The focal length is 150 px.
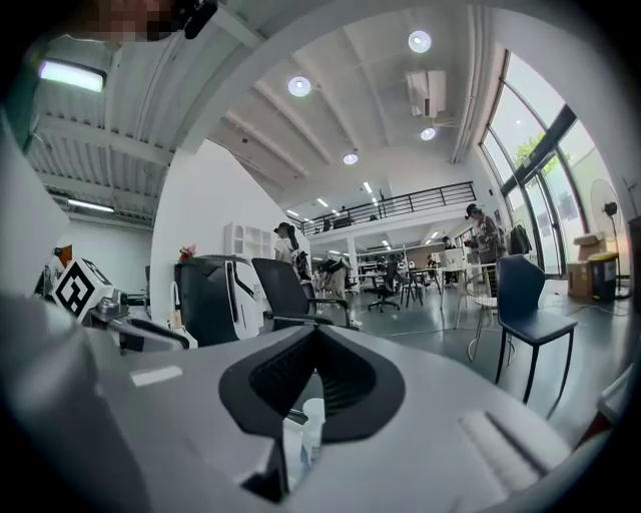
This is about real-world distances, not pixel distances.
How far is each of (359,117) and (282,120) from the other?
8.442 ft

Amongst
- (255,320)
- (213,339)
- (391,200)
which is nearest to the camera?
(213,339)

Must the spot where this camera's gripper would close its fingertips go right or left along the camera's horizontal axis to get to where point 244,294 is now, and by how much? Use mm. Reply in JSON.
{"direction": "left", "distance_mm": 693}

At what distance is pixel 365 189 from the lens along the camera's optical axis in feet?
21.07

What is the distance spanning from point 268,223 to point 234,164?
154.6 centimetres

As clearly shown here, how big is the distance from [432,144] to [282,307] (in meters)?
7.26

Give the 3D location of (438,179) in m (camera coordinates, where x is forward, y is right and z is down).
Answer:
(4.380, 4.398, -2.611)

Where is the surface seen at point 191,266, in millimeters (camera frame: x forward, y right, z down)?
(1061, -1059, 124)

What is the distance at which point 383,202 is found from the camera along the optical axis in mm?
5498

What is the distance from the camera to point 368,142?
5020 millimetres

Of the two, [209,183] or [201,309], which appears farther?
[209,183]

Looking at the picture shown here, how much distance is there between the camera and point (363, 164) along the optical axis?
5.72 metres

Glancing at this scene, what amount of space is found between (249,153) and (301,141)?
213.1 centimetres

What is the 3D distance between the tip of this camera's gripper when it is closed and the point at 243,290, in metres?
1.46

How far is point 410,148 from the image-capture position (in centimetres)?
481.5

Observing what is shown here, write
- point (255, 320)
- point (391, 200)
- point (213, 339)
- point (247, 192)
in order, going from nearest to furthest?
point (213, 339) < point (255, 320) < point (247, 192) < point (391, 200)

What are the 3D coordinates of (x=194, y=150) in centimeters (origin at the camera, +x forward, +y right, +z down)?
(130.6, -145.7, -119.4)

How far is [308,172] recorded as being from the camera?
669.4 centimetres

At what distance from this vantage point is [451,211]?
13.301ft

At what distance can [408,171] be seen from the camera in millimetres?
4930

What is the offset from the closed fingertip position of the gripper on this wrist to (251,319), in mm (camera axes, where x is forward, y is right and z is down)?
(1233, -633, 608)

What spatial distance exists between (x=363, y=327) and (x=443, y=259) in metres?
1.55

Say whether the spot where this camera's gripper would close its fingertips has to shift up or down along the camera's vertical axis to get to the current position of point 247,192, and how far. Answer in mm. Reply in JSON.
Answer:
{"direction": "up", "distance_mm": 1340}

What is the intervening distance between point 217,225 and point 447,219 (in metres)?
6.46

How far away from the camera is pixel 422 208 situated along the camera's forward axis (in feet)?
15.49

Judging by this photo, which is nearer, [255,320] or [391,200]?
[255,320]

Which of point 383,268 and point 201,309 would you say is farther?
point 383,268
